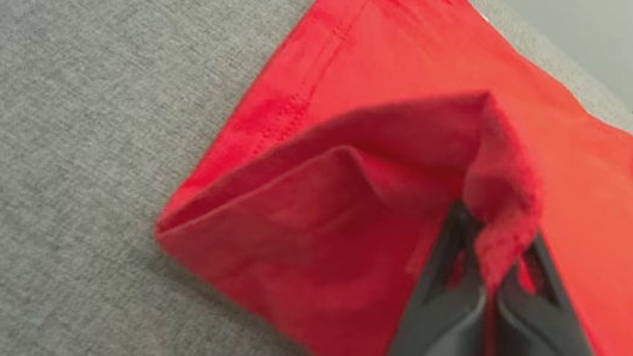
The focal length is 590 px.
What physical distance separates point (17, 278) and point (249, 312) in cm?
4.9

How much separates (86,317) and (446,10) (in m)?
0.195

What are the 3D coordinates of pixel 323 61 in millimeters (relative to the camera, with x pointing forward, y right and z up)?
(212, 3, 41)

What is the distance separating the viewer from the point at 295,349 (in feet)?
0.506

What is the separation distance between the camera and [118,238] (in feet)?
0.498

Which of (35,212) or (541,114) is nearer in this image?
(35,212)

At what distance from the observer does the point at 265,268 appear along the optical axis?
15.0cm

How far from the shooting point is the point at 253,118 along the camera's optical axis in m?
0.182

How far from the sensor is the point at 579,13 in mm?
595

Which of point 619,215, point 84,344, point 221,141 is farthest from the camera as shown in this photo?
point 619,215

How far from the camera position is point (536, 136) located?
0.249 metres

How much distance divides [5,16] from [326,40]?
9.5 centimetres

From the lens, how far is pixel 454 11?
0.878 ft

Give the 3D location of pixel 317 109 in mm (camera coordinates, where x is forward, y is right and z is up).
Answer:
(197, 1, 22)

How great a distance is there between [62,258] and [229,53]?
0.276 ft

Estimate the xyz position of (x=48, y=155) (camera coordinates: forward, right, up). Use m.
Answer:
(0.156, -0.061, 0.005)

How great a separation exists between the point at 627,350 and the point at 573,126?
11.6 cm

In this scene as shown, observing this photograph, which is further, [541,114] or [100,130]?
[541,114]

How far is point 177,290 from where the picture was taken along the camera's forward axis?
151mm

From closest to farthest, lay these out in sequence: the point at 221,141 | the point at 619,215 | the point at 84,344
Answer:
the point at 84,344, the point at 221,141, the point at 619,215

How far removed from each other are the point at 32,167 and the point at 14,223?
1.5cm

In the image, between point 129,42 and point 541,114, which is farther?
point 541,114

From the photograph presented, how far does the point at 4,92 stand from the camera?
0.528ft
